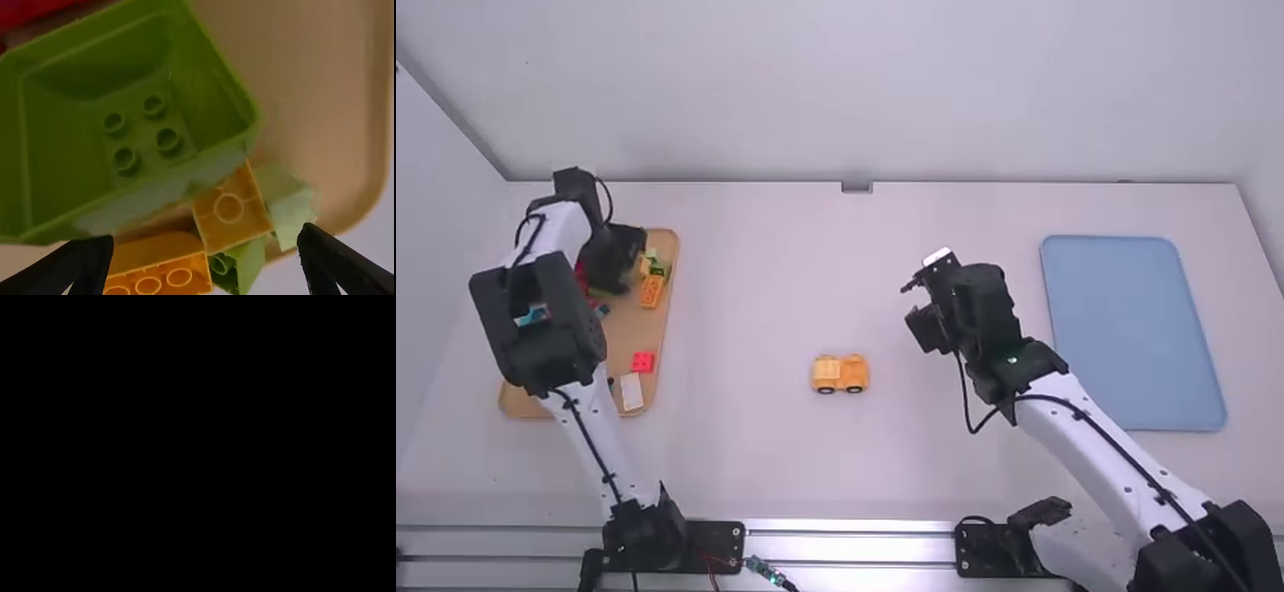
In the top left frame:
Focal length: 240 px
pointing at the square orange brick located at [231, 209]: required horizontal and vertical move
Answer:
Right by 1.3 cm and up by 0.1 cm.
What depth does the camera see the square orange brick located at [231, 209] at?
Answer:
10.8 cm.
